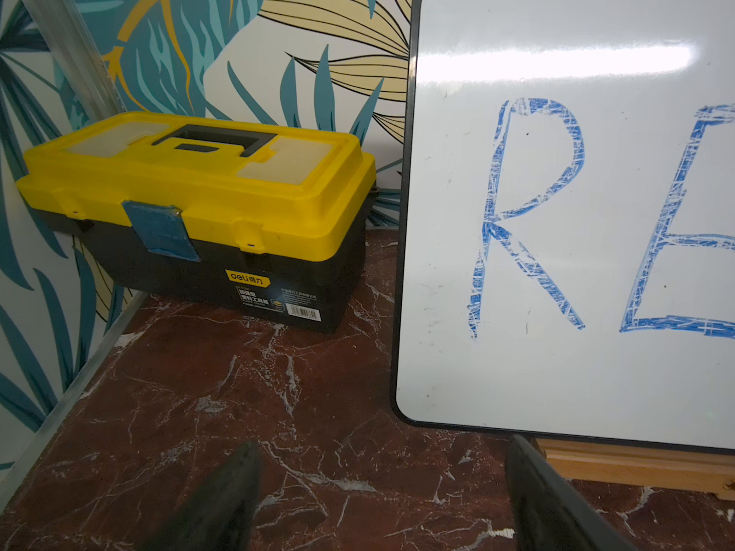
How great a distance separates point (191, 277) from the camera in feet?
1.257

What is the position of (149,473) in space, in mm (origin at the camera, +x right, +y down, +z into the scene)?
(-195, 167, 289)

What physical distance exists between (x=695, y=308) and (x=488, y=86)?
0.218m

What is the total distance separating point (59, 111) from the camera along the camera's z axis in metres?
0.402

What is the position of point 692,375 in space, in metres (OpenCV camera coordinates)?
(0.260, 0.075, 0.235)

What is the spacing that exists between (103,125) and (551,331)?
53.0cm

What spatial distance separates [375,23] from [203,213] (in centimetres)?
31.6

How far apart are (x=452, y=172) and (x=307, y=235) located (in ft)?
0.430

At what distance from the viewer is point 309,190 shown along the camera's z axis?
10.75 inches

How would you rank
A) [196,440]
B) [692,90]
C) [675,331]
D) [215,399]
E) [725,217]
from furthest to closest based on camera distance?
[215,399] → [196,440] → [675,331] → [725,217] → [692,90]

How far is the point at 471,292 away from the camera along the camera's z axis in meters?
0.217

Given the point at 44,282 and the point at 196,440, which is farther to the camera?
the point at 44,282

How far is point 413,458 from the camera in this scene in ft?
0.943

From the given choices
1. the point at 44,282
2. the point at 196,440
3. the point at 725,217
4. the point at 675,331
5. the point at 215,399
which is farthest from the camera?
the point at 44,282

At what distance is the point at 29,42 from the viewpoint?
371 mm

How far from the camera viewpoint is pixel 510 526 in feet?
0.816

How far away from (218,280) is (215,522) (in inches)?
13.05

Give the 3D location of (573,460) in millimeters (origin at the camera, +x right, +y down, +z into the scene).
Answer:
(158, 132, 229)

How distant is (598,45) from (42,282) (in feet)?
1.854

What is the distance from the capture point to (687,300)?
0.218 metres

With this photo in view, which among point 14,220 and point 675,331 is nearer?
point 675,331

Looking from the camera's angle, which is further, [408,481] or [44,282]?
[44,282]

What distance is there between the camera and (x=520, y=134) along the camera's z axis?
0.190m
